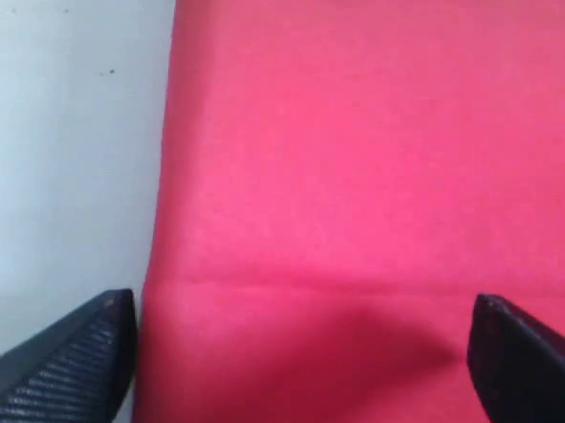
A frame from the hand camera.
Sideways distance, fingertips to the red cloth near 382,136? right: 2.2 centimeters
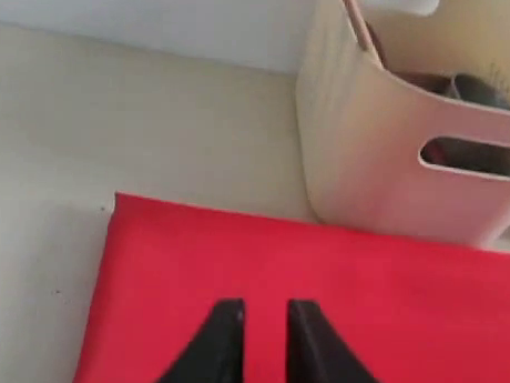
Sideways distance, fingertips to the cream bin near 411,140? right: 8.6 centimeters
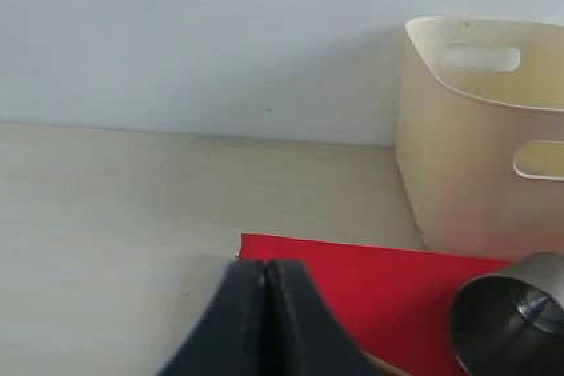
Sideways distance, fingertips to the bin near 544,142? right: 18.2 centimeters
